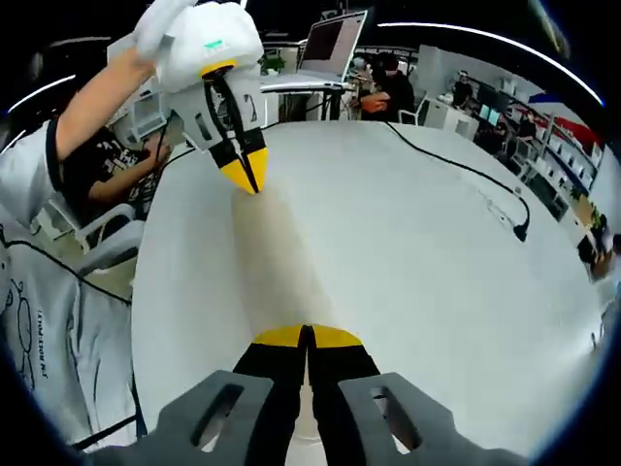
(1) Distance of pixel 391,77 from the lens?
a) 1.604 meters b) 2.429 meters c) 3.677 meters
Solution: a
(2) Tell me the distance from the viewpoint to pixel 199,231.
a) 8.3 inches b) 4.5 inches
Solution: a
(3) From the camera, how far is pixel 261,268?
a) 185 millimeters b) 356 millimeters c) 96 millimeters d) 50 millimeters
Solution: a
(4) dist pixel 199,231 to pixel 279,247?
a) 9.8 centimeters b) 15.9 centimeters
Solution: a
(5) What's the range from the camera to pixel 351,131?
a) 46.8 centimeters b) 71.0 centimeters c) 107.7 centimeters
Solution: a
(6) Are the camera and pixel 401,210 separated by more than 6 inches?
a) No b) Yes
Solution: b
